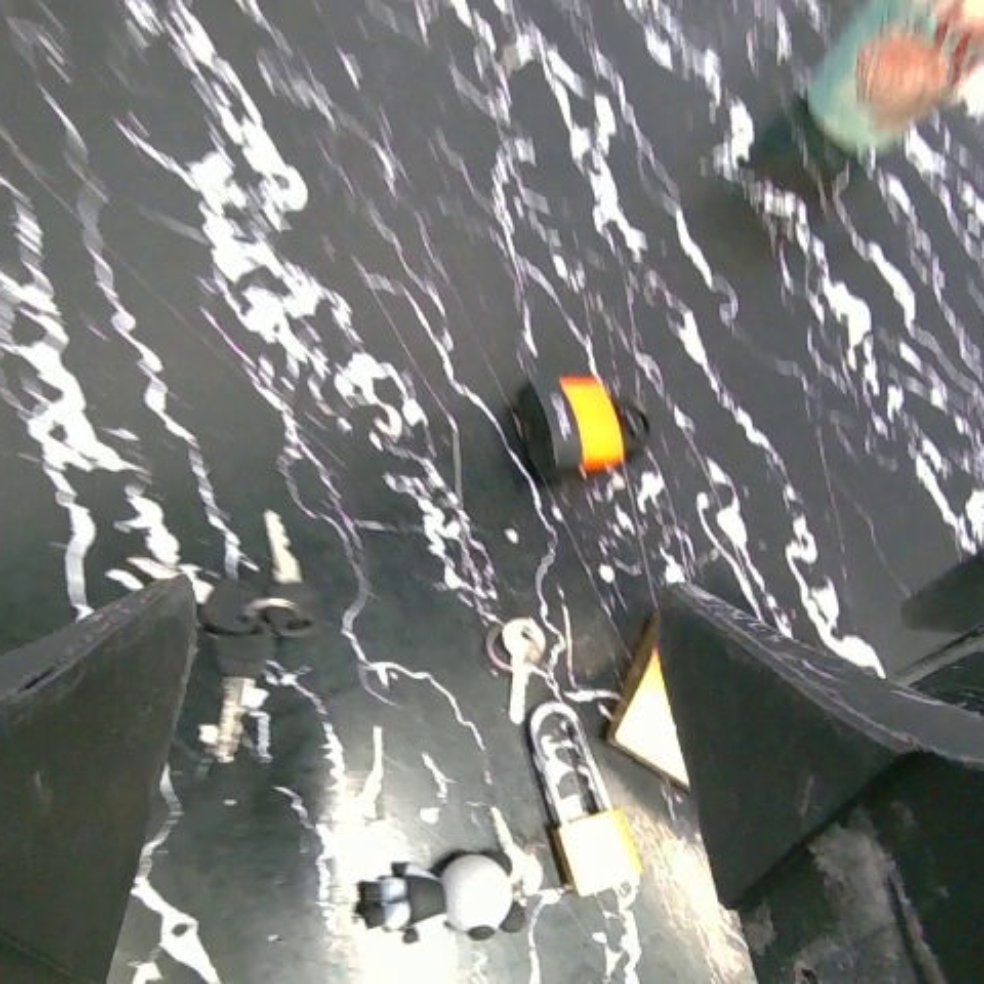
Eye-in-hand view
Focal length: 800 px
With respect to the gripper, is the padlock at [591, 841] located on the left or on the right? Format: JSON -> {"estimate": "right"}
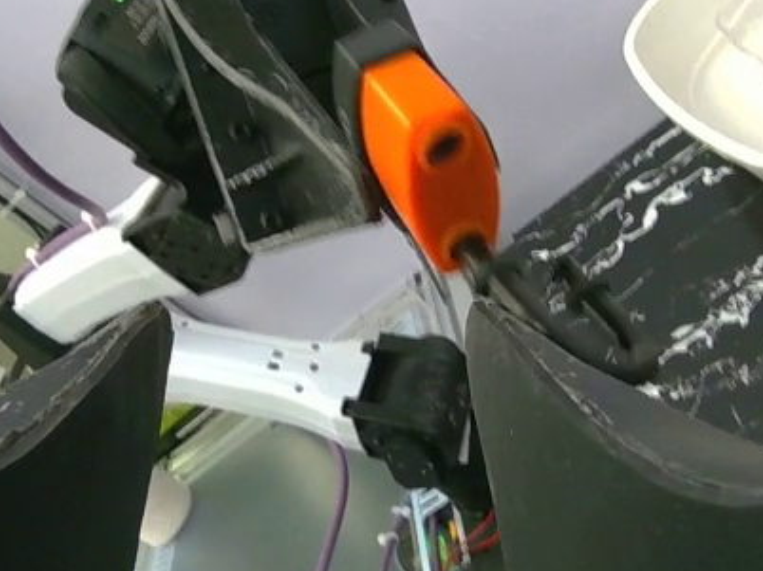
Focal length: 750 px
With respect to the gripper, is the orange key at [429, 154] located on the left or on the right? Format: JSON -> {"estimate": "right"}
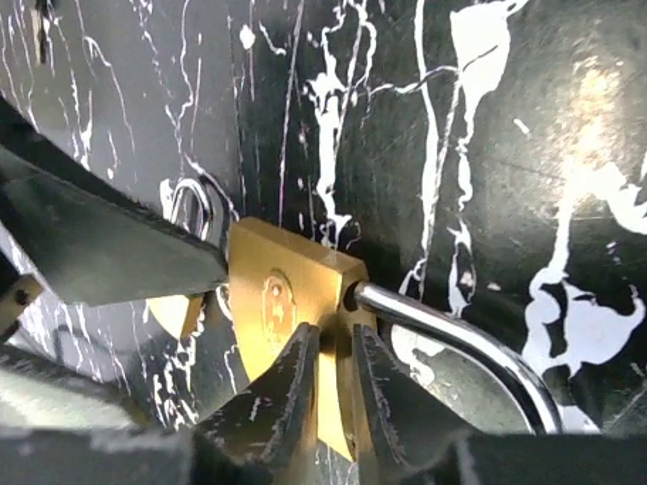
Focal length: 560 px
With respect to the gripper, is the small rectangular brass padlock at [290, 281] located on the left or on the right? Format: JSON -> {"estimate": "left"}
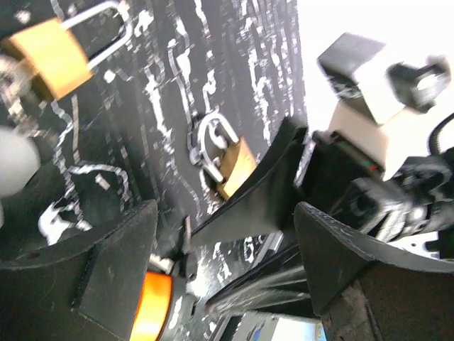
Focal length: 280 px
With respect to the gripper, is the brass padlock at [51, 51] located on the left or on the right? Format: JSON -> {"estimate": "left"}
